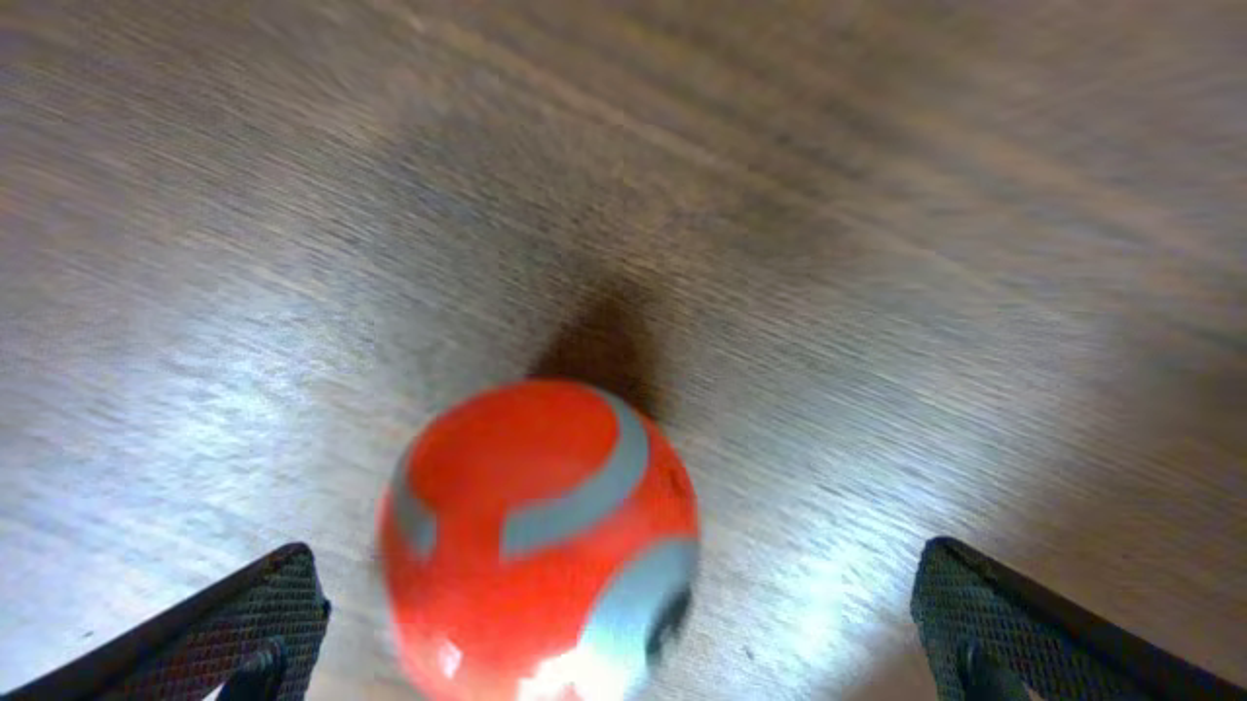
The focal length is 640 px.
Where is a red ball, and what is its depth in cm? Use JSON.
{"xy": [538, 507], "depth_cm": 9.3}
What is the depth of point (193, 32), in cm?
12.2
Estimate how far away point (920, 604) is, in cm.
9.6
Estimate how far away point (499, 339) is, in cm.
13.8
